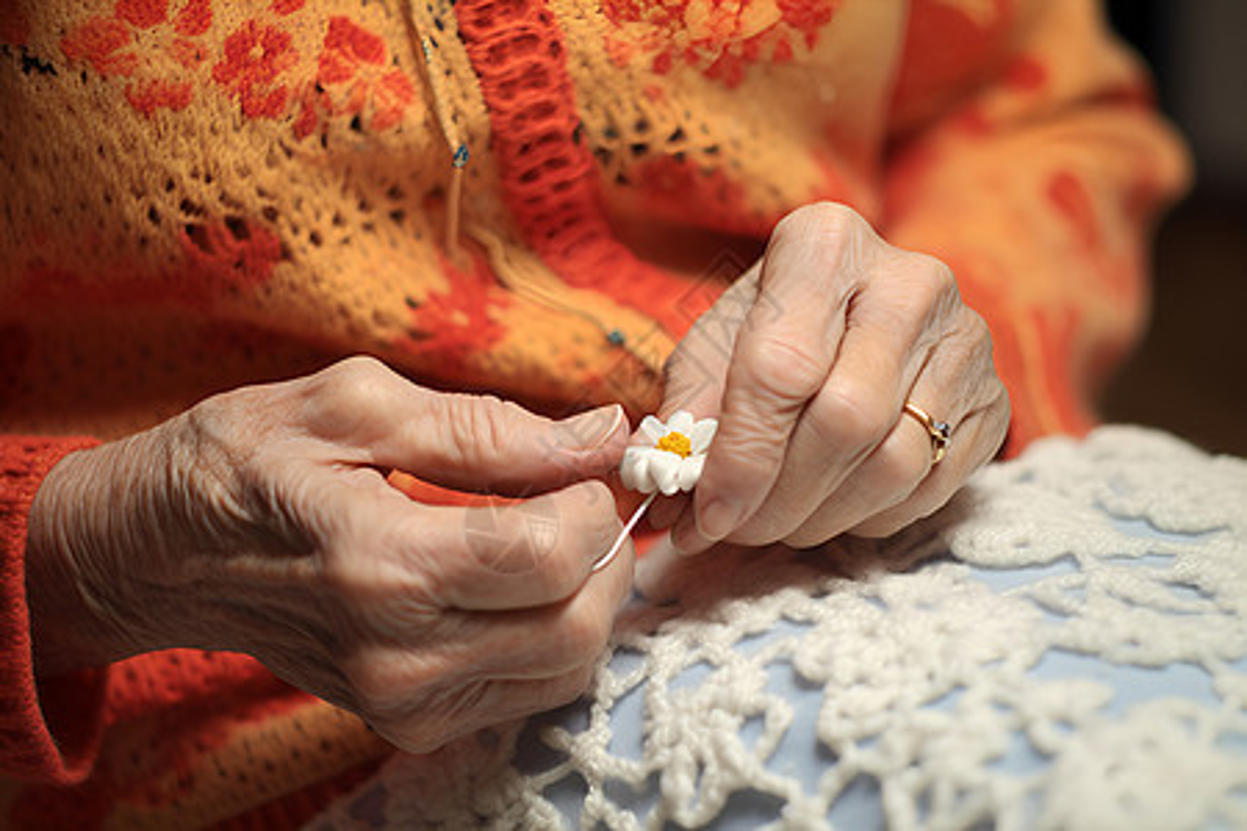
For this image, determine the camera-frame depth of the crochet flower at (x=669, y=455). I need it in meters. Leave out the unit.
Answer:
0.361
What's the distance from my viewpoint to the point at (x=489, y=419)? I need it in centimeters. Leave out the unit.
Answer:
35.8
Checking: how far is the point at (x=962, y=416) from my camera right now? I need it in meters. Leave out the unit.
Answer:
0.395
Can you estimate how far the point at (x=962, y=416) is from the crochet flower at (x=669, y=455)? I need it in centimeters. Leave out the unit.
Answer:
8.7
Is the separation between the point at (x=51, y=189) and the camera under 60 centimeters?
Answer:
Yep.
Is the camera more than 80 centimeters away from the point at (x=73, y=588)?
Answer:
Nope.
